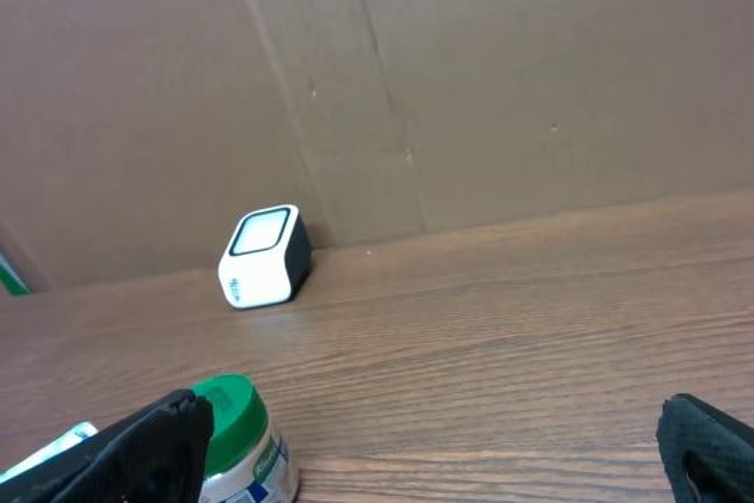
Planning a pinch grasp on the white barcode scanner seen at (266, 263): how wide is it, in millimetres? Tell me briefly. 118 millimetres
